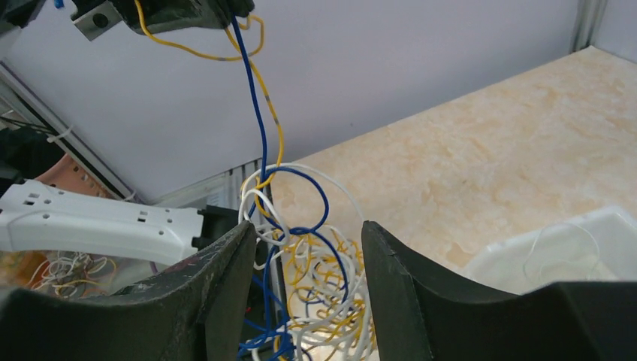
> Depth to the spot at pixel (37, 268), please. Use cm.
61.4 cm.
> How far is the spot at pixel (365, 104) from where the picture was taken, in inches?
26.9 in.
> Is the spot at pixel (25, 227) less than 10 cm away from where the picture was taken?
No.
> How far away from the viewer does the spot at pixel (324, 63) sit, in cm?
61.1 cm.
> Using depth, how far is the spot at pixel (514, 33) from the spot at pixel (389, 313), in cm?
74.5 cm.
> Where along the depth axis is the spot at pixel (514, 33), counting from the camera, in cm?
64.8 cm.
